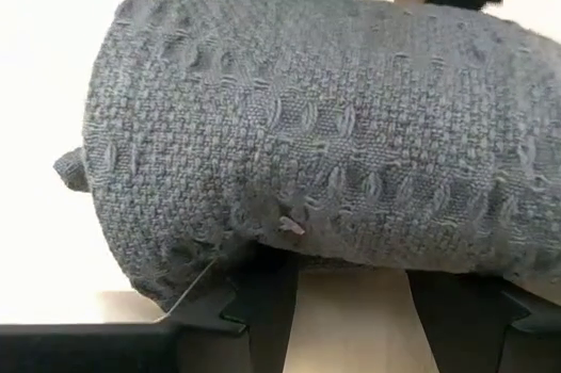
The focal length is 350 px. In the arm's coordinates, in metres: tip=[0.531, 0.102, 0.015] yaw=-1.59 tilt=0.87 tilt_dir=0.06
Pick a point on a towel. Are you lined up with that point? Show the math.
Towel: at (368, 160)
Where the gripper would land if lowered straight down: (357, 252)
Gap right in the picture ≈ 0.003 m
Gap up in the picture ≈ 0.002 m
Picture right, in the arm's axes = (cos(yaw), sin(yaw)) = (cos(-1.59), sin(-1.59)) = (-0.019, -1.000)
Picture up, in the arm's axes = (-sin(yaw), cos(yaw)) = (1.000, -0.019)
Move = gap right × picture right + gap up × picture up = 0.003 × (-0.019, -1.000) + 0.002 × (1.000, -0.019) = (0.002, -0.003) m
New position = tip + move = (0.531, 0.102) + (0.002, -0.003) = (0.533, 0.099) m
Distance to move = √(0.002² + (-0.003)²) = 0.004 m
Lined up (within 0.02 m)? 0.004 < 0.02, so yes
